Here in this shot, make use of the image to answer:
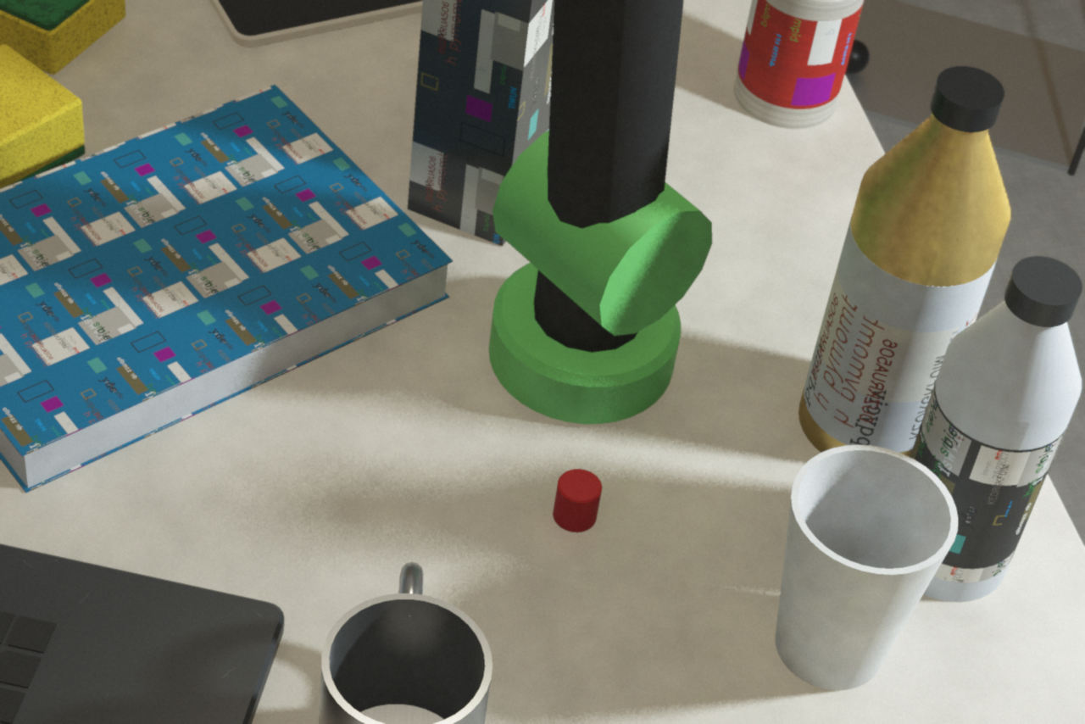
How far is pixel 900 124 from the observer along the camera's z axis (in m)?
2.602

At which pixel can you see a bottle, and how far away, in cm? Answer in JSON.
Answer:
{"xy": [909, 271], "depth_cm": 95.7}

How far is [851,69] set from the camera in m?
2.631

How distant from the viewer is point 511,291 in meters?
1.067

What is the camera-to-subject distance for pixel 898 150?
954 mm

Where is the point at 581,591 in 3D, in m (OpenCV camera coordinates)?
(0.018, 0.107, 0.983)

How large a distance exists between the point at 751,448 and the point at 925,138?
0.646ft

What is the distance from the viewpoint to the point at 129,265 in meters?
1.064

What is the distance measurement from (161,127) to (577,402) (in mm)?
285

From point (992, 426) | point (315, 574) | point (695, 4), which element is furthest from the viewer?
point (695, 4)

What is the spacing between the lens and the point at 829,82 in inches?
47.98

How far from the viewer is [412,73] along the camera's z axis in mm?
1237

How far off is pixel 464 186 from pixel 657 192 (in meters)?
0.171

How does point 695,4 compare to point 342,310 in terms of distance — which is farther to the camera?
point 695,4

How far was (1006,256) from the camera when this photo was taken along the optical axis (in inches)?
96.60

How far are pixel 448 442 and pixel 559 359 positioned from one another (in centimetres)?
6.8

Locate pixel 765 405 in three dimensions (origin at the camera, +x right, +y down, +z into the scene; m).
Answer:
(0.114, 0.022, 1.078)

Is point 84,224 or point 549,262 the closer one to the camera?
point 549,262
